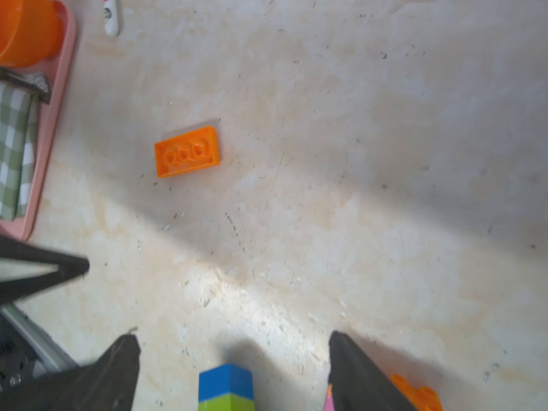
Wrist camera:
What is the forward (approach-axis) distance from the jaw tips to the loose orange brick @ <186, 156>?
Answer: 168 mm
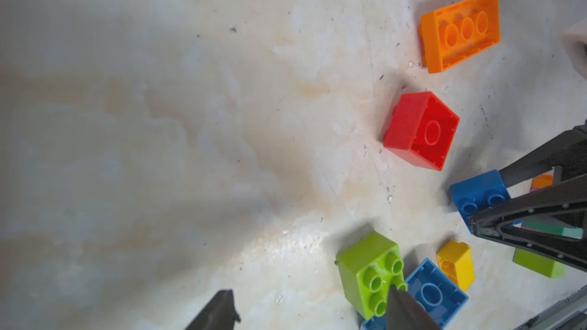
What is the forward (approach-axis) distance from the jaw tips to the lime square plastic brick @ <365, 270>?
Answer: 30 mm
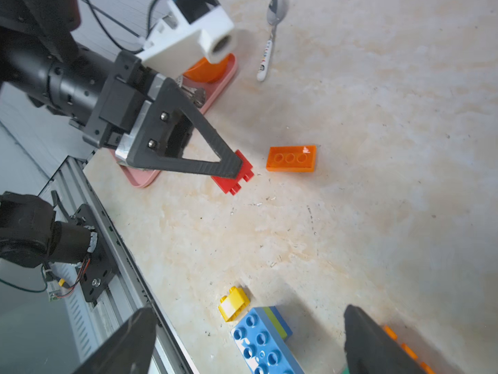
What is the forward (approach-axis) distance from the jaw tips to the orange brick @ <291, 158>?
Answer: 221 mm
